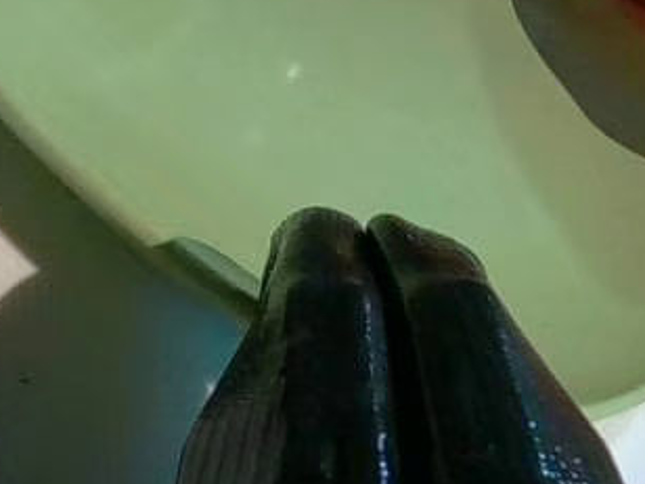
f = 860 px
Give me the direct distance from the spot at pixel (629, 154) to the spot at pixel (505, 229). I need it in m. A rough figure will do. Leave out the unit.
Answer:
0.07
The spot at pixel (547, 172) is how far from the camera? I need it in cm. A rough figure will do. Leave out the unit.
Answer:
22
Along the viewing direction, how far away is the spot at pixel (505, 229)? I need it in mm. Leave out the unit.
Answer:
192
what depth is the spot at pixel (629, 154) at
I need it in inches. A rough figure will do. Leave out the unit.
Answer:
9
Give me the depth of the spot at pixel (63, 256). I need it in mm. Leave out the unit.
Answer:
122
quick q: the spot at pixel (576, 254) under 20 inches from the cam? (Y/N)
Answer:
Y
